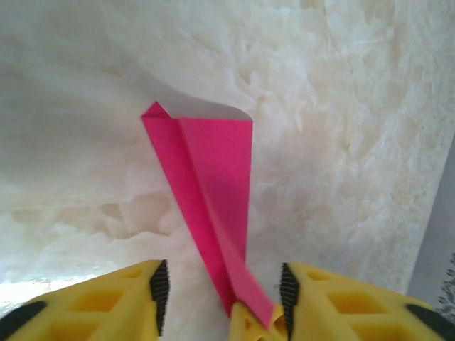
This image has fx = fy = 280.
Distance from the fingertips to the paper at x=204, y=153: 9.3 cm.
